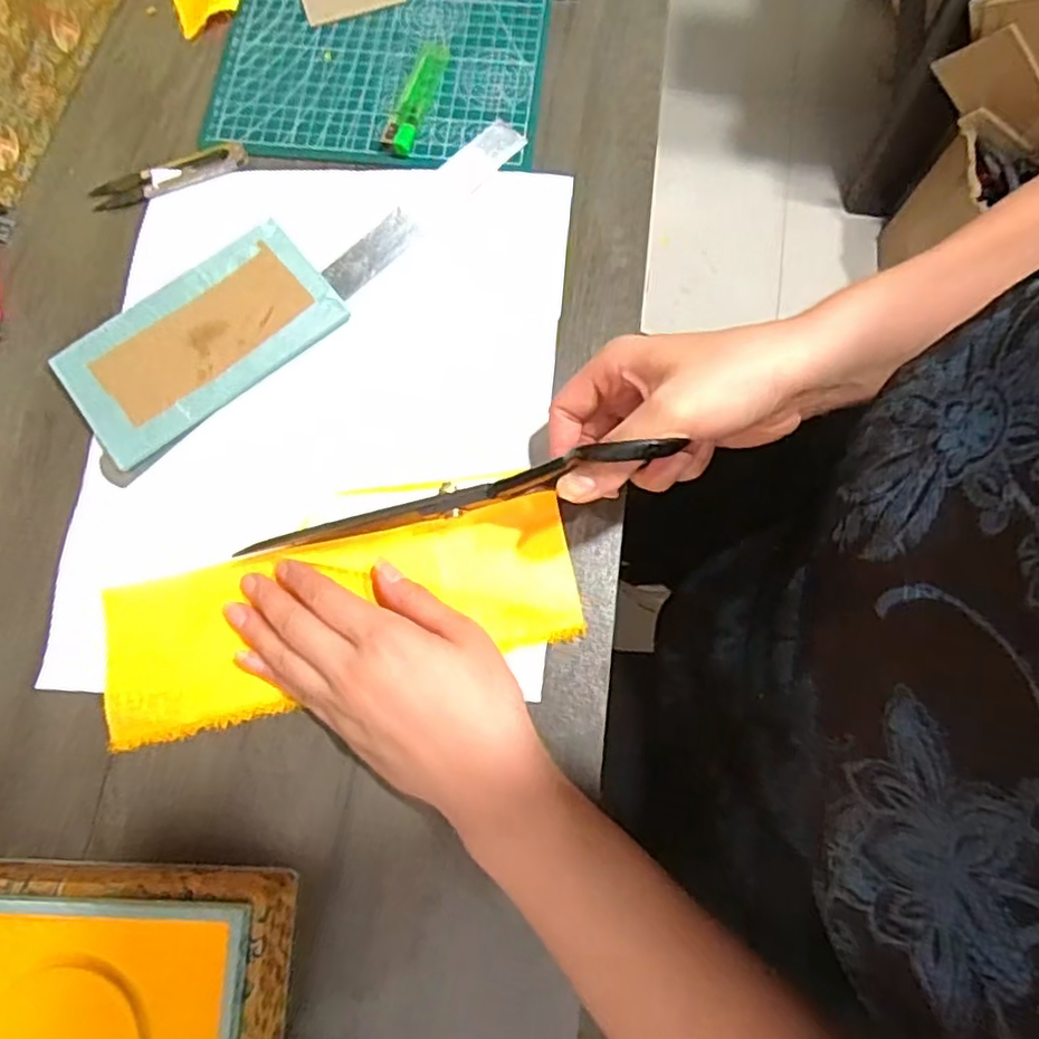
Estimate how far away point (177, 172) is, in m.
0.454
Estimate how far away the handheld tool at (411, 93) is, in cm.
46.4
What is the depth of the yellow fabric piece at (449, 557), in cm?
38.0
